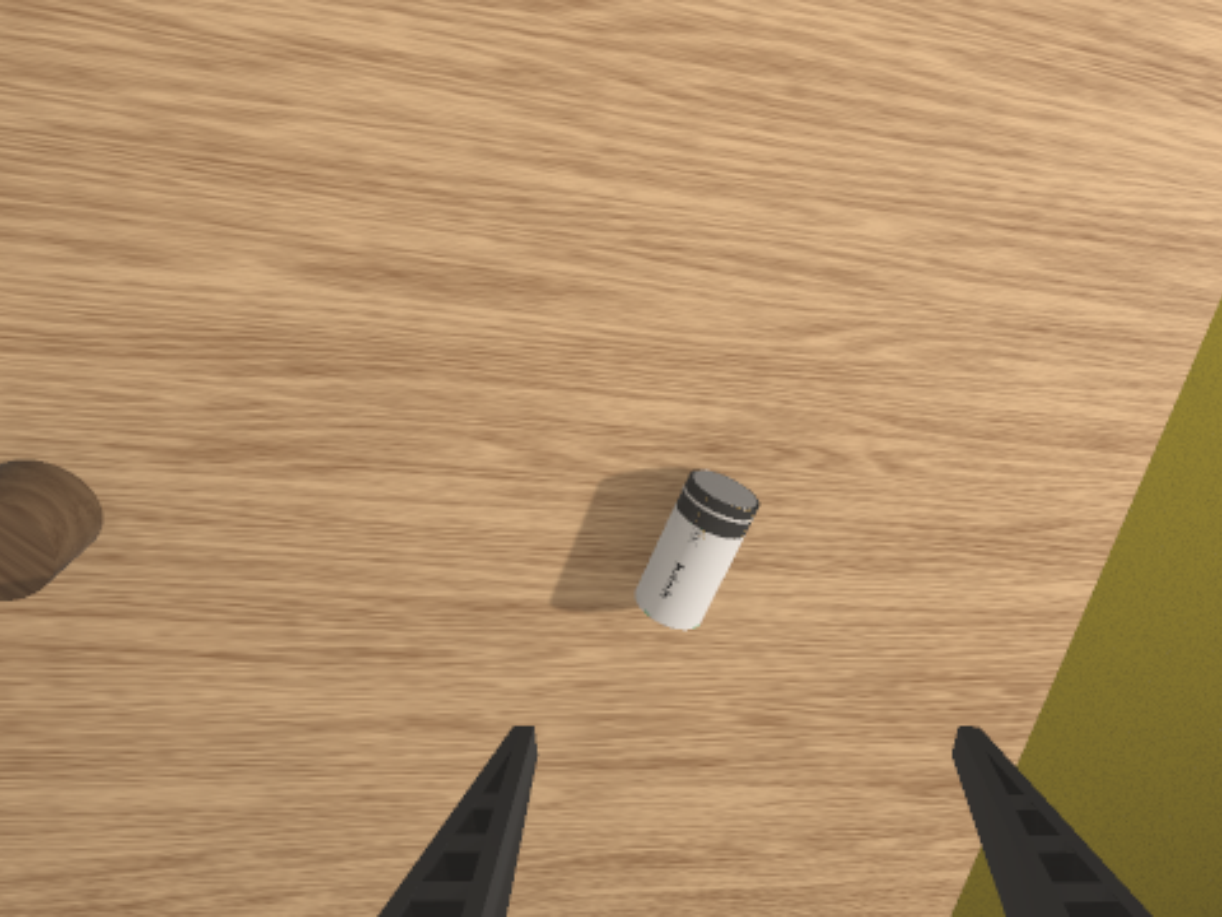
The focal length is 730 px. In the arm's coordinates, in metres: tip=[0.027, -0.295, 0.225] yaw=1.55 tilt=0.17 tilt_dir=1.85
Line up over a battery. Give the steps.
Battery: at (696, 548)
Going straight down, the gripper lands at: (653, 441)
Offset right in the picture ≈ 0.011 m
Offset up in the picture ≈ -0.029 m
Picture right, in the arm's axes = (cos(yaw), sin(yaw)) = (cos(1.55), sin(1.55)) = (0.021, 1.000)
Picture up, in the arm's axes = (-sin(yaw), cos(yaw)) = (-1.000, 0.021)
Move = offset right × picture right + offset up × picture up = 0.011 × (0.021, 1.000) + (-0.029) × (-1.000, 0.021) = (0.029, 0.010) m
Target = tip + move = (0.027, -0.295) + (0.029, 0.010) = (0.056, -0.285) m
Length of the move = √(0.029² + 0.010²) = 0.031 m
Lined up already (within 0.02 m)? 0.031 ≥ 0.02, so no
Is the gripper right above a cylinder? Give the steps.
Cylinder: at (8, 531)
Going straight down, the gripper lands at: (653, 441)
Offset right in the picture ≈ -0.182 m
Offset up in the picture ≈ -0.005 m
Picture right, in the arm's axes = (cos(yaw), sin(yaw)) = (cos(1.55), sin(1.55)) = (0.021, 1.000)
Picture up, in the arm's axes = (-sin(yaw), cos(yaw)) = (-1.000, 0.021)
Move = offset right × picture right + offset up × picture up = -0.182 × (0.021, 1.000) + (-0.005) × (-1.000, 0.021) = (0.001, -0.182) m
Target = tip + move = (0.027, -0.295) + (0.001, -0.182) = (0.028, -0.477) m
Length of the move = √(0.001² + (-0.182)²) = 0.182 m
Lined up (within 0.02 m)? 0.182 ≥ 0.02, so no
